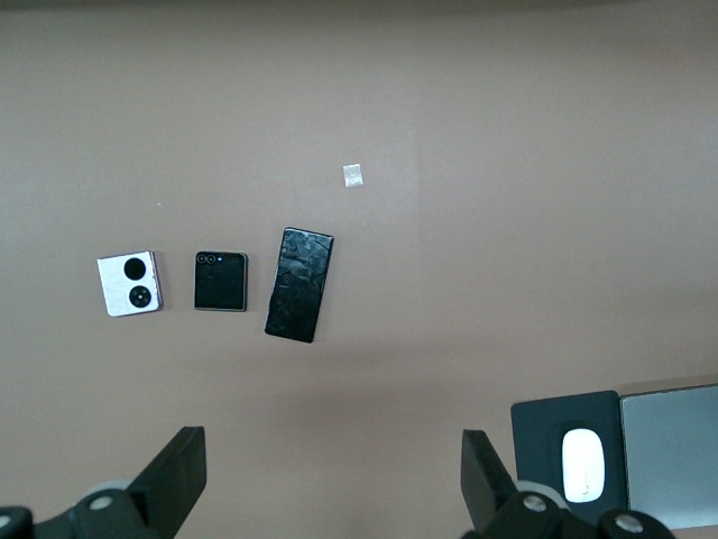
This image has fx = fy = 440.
Prompt: What's the distance to pixel <626, 241> from the camera position? I need it in centimeters.
Response: 63.0

Prompt: At what distance from the camera does pixel <235, 165> appear? I need it in centimeters.
Response: 61.9

Prompt: Could you estimate how far pixel <668, 410> is from the camera? I need it in centimeters.
Response: 64.1

Prompt: What's the z-distance of pixel <551, 365> from the camera? I need it in centimeters.
Response: 64.2

Prompt: Checking: how far is pixel <661, 375> from my camera right now? I need it in centimeters.
Response: 64.5

Prompt: Let me know the depth of pixel <481, 35>. I need it in centimeters.
Response: 60.6

Prompt: Could you work out the distance between pixel <551, 365> and pixel <235, 165>? I need it in centimeters.
Response: 54.6

Prompt: From the camera's point of view, is pixel <297, 445> more than 100 cm away? Return a boolean.
Response: false

